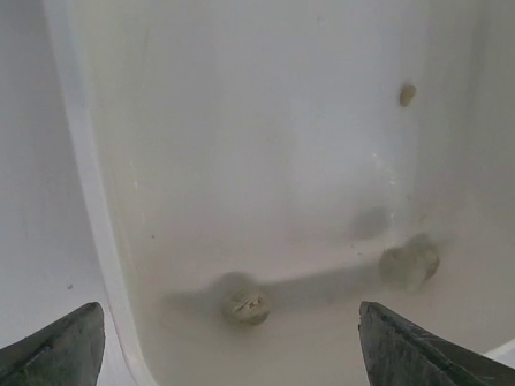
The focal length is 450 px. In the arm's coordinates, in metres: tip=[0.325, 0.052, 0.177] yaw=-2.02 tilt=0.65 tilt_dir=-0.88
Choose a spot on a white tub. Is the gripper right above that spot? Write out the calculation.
White tub: at (263, 158)
Going straight down, the gripper lands at: (159, 219)
Offset right in the image ≈ 0.073 m
Offset up in the image ≈ 0.037 m
Image right, in the arm's axes = (cos(yaw), sin(yaw)) = (cos(-2.02), sin(-2.02)) = (-0.434, -0.901)
Image up, in the arm's axes = (-sin(yaw), cos(yaw)) = (0.901, -0.434)
Move = offset right × image right + offset up × image up = 0.073 × (-0.434, -0.901) + 0.037 × (0.901, -0.434) = (0.002, -0.082) m
Target = tip + move = (0.325, 0.052) + (0.002, -0.082) = (0.327, -0.030) m
Distance to move = √(0.002² + (-0.082)²) = 0.082 m
Lined up (within 0.02 m)? 0.082 ≥ 0.02, so no
